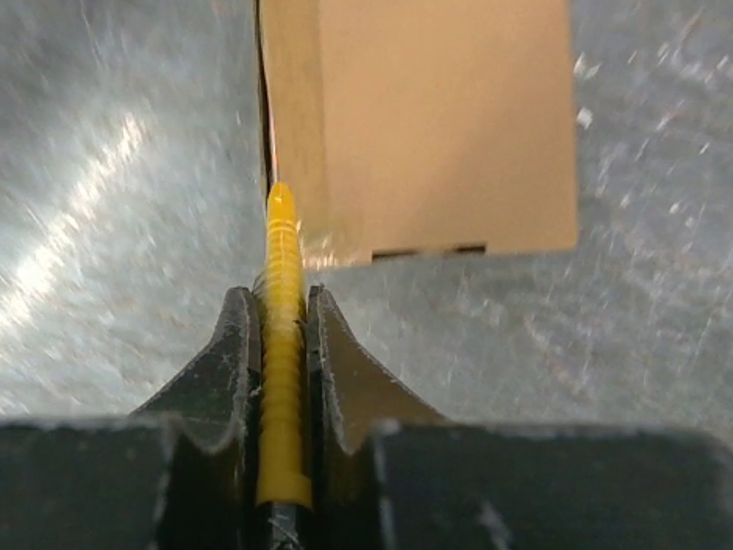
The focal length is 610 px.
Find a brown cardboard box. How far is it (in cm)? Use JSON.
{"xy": [414, 17], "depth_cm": 25.5}
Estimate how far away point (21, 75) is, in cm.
28.1
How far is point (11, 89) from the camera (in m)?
0.281
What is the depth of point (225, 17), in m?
0.285
